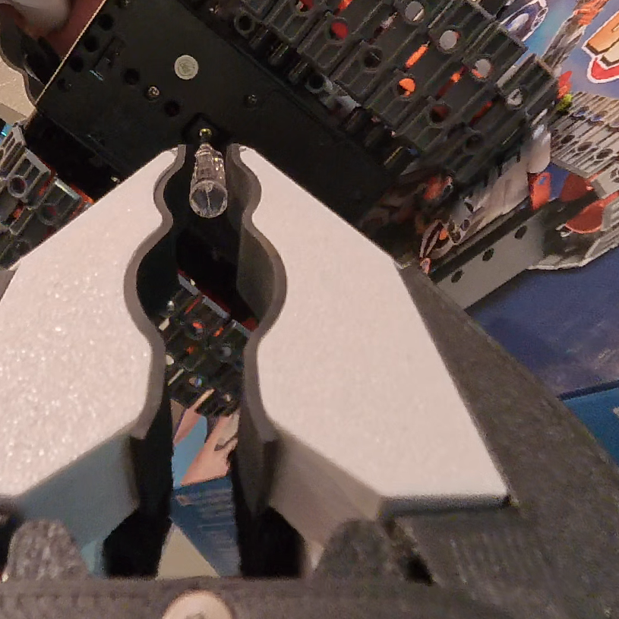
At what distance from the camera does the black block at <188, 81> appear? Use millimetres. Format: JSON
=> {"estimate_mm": 171}
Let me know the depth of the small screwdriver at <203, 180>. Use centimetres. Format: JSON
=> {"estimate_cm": 14}
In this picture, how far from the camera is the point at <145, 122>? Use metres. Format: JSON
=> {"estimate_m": 0.18}
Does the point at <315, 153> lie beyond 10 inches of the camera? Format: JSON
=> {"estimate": false}
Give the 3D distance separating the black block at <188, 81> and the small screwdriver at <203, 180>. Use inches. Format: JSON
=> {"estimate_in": 2}
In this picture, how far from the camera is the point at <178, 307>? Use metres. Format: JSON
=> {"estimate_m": 0.19}
